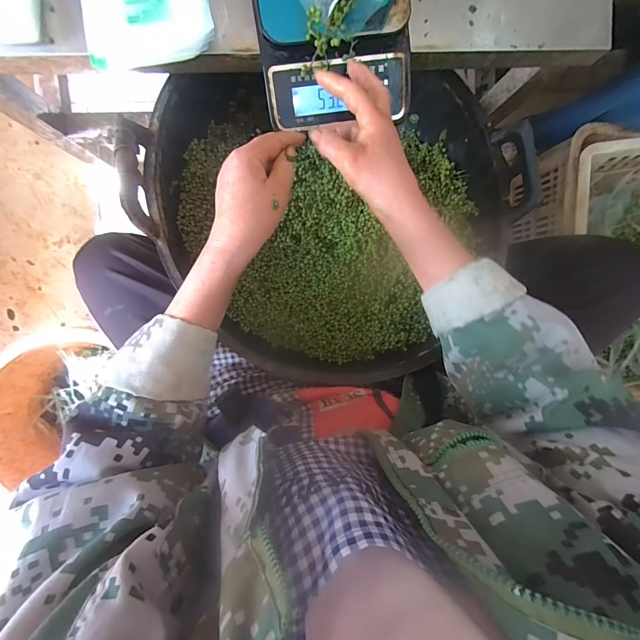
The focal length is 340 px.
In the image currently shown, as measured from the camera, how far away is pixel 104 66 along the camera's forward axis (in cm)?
35.2

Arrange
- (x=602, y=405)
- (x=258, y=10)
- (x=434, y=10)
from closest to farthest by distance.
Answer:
(x=602, y=405) < (x=258, y=10) < (x=434, y=10)

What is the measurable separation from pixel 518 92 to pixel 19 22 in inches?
24.24

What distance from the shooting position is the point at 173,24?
1.128 ft

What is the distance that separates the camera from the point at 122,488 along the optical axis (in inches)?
8.69

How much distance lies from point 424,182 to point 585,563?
1.557 feet

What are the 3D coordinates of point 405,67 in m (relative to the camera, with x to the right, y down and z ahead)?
(0.090, -0.265, 0.357)

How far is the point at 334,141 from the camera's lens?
299mm

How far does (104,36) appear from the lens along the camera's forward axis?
34.7 cm

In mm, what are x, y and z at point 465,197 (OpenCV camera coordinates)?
(215, -181, 504)

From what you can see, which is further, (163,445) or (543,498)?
(163,445)

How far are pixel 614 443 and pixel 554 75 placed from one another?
486mm

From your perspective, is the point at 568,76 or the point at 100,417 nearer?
the point at 100,417

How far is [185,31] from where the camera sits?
13.56 inches

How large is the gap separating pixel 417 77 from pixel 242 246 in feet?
1.371

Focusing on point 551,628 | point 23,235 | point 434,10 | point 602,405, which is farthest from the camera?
point 23,235

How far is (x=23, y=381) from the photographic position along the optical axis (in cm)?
74.7

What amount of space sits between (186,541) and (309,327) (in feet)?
1.013

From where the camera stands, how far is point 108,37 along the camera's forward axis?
13.61 inches

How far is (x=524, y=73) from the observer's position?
48.1cm

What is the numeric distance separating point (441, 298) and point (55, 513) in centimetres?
32.2

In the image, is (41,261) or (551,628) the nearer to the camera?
(551,628)

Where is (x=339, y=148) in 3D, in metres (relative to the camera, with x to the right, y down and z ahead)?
(0.017, -0.148, 0.294)
